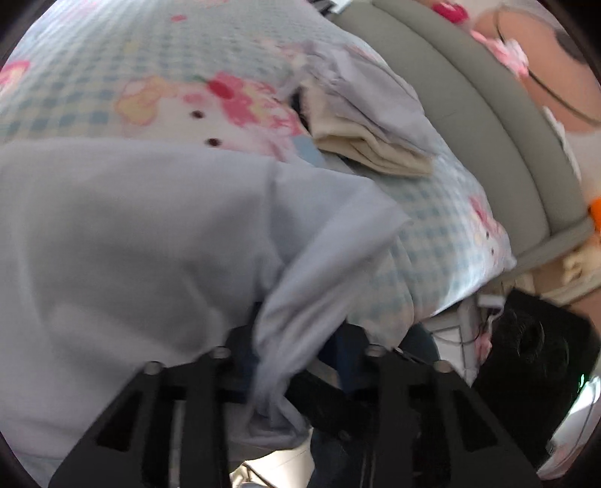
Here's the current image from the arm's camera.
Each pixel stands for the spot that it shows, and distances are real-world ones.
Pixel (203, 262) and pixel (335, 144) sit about 21 cm from each other.
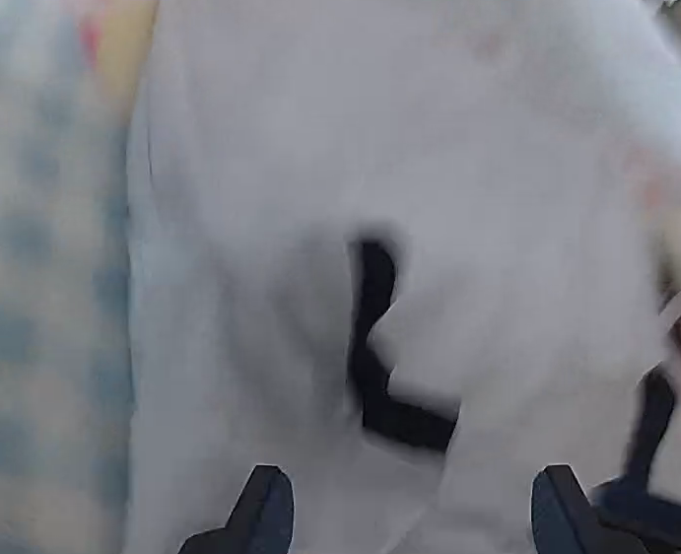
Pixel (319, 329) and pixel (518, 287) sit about 14 cm from each other.
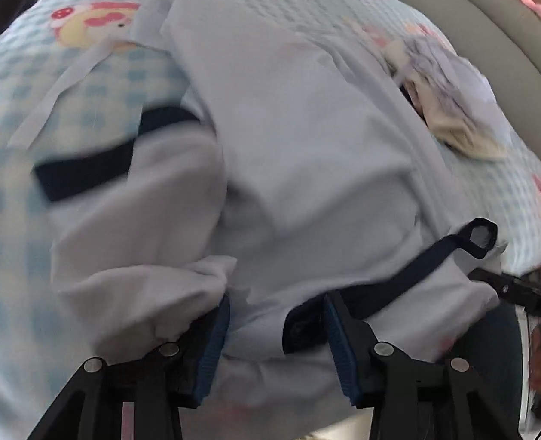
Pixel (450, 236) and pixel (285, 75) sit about 16 cm from each other.
